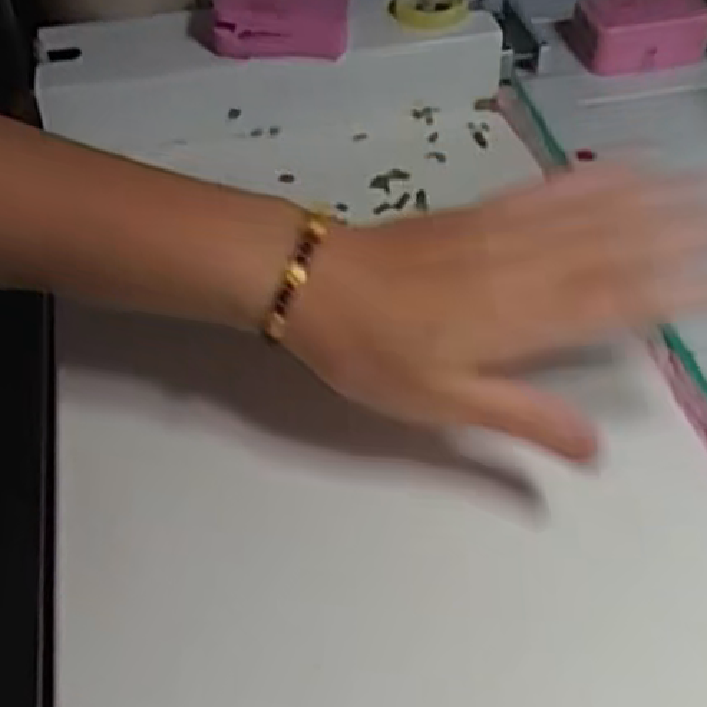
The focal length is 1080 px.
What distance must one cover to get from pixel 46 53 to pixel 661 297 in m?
0.38

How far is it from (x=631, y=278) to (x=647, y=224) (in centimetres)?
2.3

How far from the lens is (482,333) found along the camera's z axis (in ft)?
1.27

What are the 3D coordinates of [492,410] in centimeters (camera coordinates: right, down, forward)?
(4.8, 2.0, 38.0)

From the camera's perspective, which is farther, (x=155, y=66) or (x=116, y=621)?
(x=155, y=66)

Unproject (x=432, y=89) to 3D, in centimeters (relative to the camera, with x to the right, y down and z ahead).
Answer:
(4.5, -14.9, 60.1)

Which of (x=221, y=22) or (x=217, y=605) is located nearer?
(x=217, y=605)

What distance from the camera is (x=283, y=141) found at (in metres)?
0.61

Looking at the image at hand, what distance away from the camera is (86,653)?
479 millimetres

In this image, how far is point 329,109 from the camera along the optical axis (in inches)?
23.31

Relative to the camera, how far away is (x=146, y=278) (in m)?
0.39

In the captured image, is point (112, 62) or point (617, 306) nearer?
point (617, 306)

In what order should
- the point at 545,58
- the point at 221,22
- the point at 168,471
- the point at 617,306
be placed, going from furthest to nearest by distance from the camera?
the point at 545,58 > the point at 221,22 > the point at 168,471 > the point at 617,306

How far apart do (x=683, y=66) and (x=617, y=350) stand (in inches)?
9.25

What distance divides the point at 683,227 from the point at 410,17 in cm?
27.0

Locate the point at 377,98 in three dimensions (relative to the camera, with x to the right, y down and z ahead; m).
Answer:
(0.014, -0.142, 0.595)

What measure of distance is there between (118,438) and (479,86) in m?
0.30

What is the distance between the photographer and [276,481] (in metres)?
0.44

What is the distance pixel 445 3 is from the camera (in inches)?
24.00

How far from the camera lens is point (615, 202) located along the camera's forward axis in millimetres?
401

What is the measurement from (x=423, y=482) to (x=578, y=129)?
0.27 meters

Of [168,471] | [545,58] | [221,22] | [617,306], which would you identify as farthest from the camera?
[545,58]

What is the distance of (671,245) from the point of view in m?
0.40
